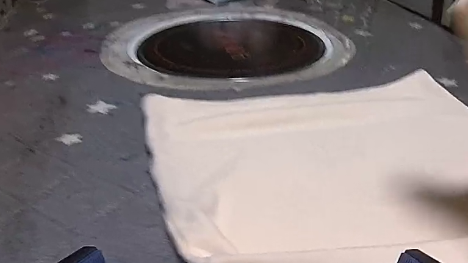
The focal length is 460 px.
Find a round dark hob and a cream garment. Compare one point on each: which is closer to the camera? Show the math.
Round dark hob: pixel (230, 47), depth ~ 56.2 cm
Cream garment: pixel (298, 201), depth ~ 28.1 cm
Compare the depths: 28.1 < 56.2
Closer: cream garment
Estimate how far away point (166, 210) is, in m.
0.267
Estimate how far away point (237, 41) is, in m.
0.581
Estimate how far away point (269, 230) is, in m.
0.258
